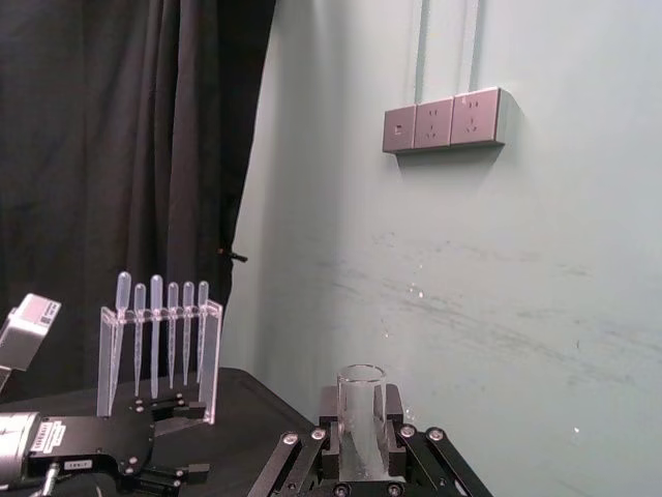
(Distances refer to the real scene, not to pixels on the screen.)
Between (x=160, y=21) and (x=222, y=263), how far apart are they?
0.663 metres

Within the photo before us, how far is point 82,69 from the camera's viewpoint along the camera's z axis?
1037mm

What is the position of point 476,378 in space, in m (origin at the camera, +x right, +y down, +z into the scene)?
(0.264, 0.230, 0.757)

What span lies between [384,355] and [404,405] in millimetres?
117

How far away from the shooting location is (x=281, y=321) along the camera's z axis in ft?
4.254

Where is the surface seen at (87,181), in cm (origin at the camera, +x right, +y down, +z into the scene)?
(-65.6, -19.5, 107.2)

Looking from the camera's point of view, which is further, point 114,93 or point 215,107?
point 114,93

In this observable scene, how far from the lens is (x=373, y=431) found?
0.482 feet

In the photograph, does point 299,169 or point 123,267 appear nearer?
point 123,267

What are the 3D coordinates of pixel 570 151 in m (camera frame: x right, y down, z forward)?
(0.369, -0.162, 0.632)

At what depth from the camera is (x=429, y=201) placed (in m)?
0.844

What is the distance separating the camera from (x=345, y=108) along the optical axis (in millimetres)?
1051

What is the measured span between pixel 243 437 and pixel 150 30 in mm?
964

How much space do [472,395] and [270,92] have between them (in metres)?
1.103

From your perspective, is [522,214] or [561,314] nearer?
[561,314]

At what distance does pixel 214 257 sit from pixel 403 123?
0.534 metres

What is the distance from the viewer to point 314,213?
1159 millimetres

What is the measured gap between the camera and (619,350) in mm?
576

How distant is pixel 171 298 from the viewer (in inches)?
23.57

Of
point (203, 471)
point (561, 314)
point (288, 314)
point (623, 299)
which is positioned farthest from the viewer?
point (288, 314)

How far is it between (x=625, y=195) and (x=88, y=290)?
1212mm

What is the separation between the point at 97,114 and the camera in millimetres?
1064

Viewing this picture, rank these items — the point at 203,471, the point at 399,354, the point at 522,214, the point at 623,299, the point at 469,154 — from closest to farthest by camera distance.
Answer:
1. the point at 203,471
2. the point at 623,299
3. the point at 522,214
4. the point at 469,154
5. the point at 399,354
